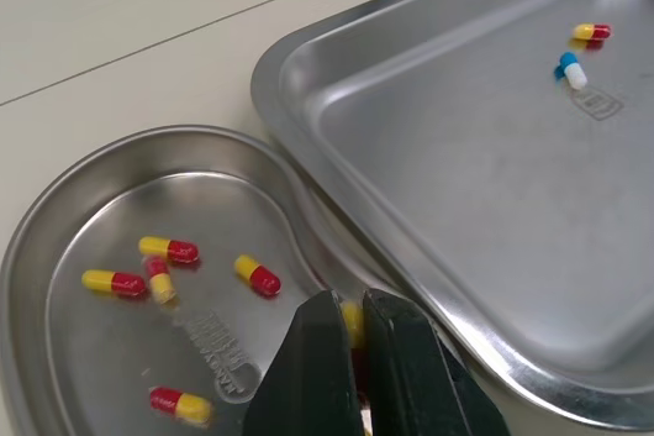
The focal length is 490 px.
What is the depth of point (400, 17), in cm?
24.6
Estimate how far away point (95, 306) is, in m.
0.17
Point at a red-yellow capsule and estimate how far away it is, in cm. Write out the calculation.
Pixel: (191, 408)
Opposite edges: (151, 395), (212, 415)
Span in pixels = √((212 - 151)² + (415 - 395)²) = 64 px
Physical span ≈ 2.0 cm
Depth = focal length · physical span / span in pixels = 490 · 2.0 / 64 = 15.3 cm
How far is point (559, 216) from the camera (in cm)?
19.9
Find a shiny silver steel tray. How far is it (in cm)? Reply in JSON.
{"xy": [82, 355], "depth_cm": 15.9}
